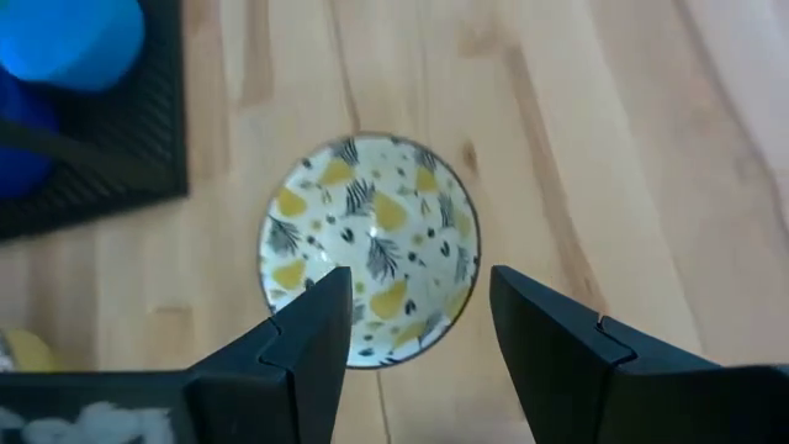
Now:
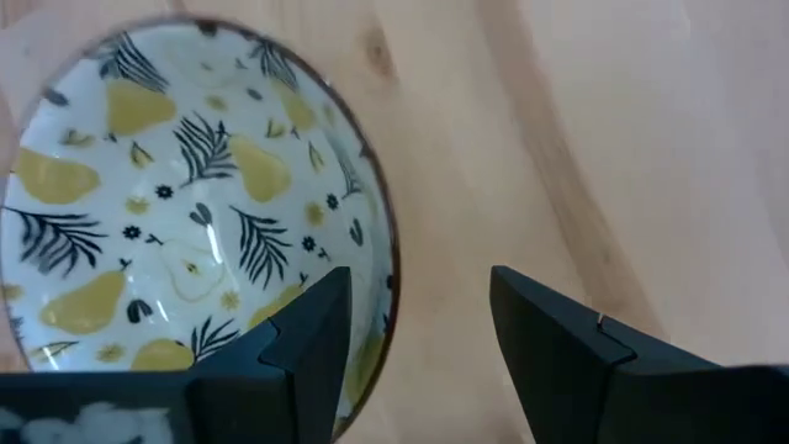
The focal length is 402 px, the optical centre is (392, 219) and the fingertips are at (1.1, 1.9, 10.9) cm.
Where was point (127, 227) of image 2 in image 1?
[309, 237]
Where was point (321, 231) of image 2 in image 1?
[420, 249]
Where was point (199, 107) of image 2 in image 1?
[365, 175]
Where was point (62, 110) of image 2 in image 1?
[307, 170]
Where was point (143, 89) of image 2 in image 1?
[345, 164]
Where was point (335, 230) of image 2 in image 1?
[430, 249]
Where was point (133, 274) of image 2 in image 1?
[308, 264]
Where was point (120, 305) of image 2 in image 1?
[301, 279]
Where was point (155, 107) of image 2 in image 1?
[345, 173]
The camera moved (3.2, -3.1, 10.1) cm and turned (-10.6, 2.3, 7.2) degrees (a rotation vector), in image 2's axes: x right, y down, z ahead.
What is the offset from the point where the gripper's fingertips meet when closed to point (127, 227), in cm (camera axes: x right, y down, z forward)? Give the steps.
Same point in image 1: (309, 237)
Lens distortion: small
Corrected for the turn = (309, 237) rotated by (10.6, -2.3, -7.2) degrees = (290, 174)
Shift in x = 290 - 127 = 163 px
Pixels from centre = 290 - 392 = -102 px
Depth = (focal length * move right - pixels from centre * move ahead) / shift = (402 * 3.2 - (-102) * 10.1) / 163 = (1286.4 - (-1030.2)) / 163 = 2316.6 / 163 = 14.2 cm
Right of the camera = (x - centre x) * depth / focal length = (127 - 392) * 14.2 / 402 = -9.4 cm
Down from the camera = (y - centre y) * depth / focal length = (227 - 219) * 14.2 / 402 = 0.3 cm
Offset = (right, down, depth) - fingertips = (-9.4, 0.3, 14.2) - (1.1, 1.9, 10.9) = (-10.5, -1.6, 3.3) cm
Between the fingers? no
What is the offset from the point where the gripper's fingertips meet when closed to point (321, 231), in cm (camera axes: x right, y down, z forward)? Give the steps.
Same point in image 1: (420, 249)
Lens distortion: small
Corrected for the turn = (420, 249) rotated by (10.6, -2.3, -7.2) degrees = (403, 172)
Shift in x = 403 - 321 = 82 px
Pixels from centre = 403 - 392 = 11 px
Depth = (focal length * move right - pixels from centre * move ahead) / shift = (402 * 3.2 - 11 * 10.1) / 82 = (1286.4 - 111.1) / 82 = 1175.3 / 82 = 14.3 cm
Right of the camera = (x - centre x) * depth / focal length = (321 - 392) * 14.3 / 402 = -2.5 cm
Down from the camera = (y - centre y) * depth / focal length = (231 - 219) * 14.3 / 402 = 0.4 cm
Offset = (right, down, depth) - fingertips = (-2.5, 0.4, 14.3) - (1.1, 1.9, 10.9) = (-3.6, -1.5, 3.4) cm
Between the fingers? no
